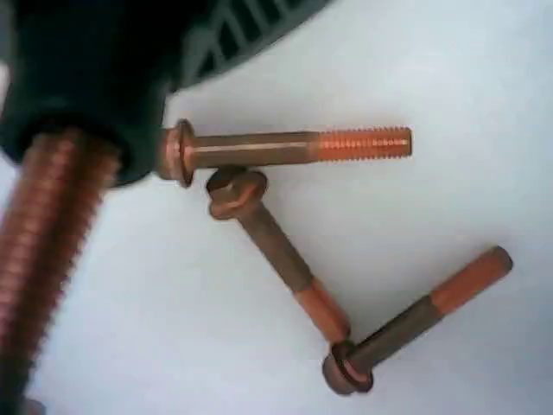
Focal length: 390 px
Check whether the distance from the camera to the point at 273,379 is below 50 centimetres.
yep
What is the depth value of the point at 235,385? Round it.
around 21 centimetres
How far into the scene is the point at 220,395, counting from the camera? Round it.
around 21 centimetres
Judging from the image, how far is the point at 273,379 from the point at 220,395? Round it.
around 3 centimetres
